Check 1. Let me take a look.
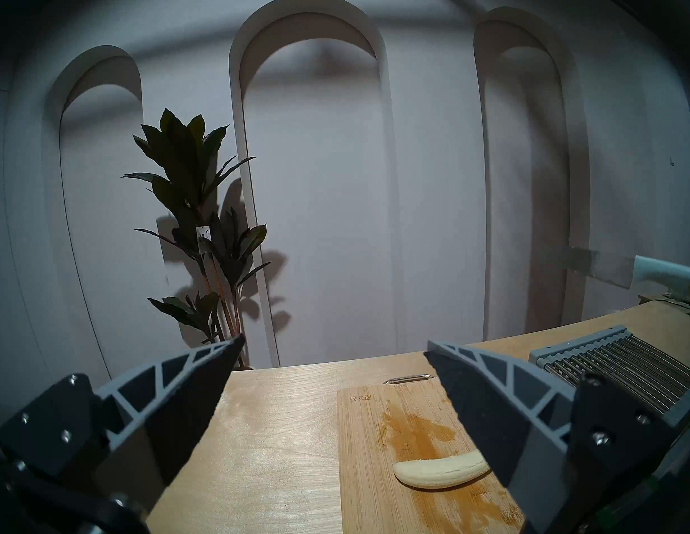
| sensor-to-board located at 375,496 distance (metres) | 0.27 |
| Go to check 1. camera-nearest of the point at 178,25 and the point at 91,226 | point at 178,25 |
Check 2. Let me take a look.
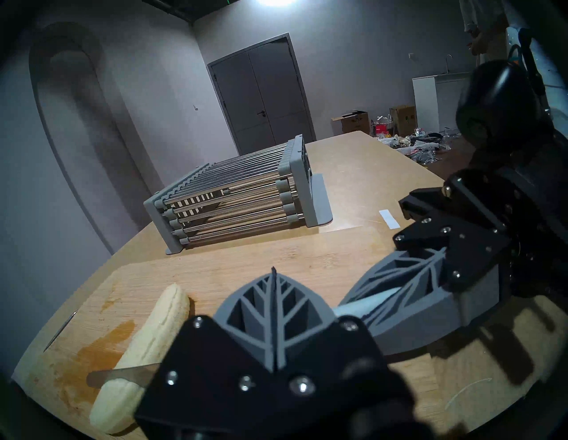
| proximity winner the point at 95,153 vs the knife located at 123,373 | knife located at 123,373 |
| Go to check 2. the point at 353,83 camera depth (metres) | 3.49 |
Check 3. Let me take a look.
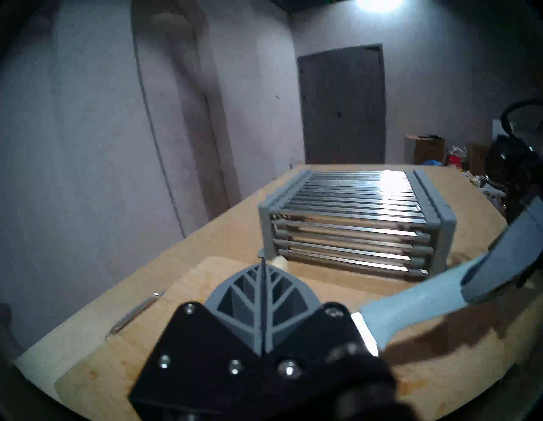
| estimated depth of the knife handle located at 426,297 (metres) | 0.08 |
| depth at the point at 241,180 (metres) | 2.15 |
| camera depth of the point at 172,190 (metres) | 1.65 |
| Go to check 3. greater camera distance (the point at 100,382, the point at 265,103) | point at 265,103 |
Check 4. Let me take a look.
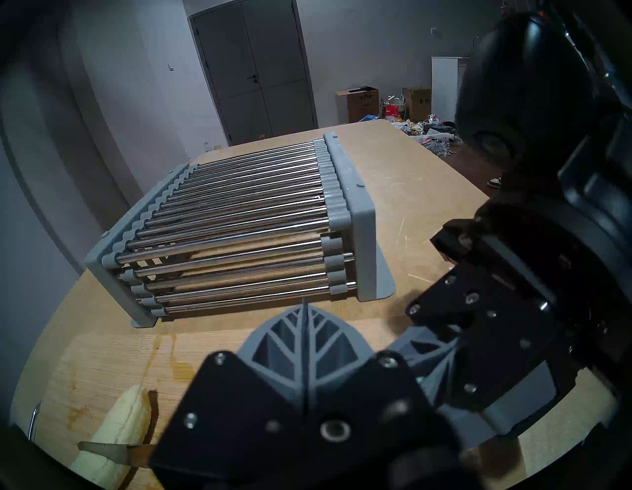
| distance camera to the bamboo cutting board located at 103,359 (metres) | 0.17 |
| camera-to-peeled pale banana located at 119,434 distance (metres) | 0.10 |
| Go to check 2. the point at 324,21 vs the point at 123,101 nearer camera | point at 123,101 |
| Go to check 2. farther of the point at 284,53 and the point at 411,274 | point at 284,53 |
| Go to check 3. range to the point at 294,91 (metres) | 3.81 |
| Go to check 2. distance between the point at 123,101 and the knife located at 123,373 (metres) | 2.16 |
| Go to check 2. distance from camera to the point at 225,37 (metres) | 3.44 |
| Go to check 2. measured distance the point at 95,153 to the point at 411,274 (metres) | 2.06 |
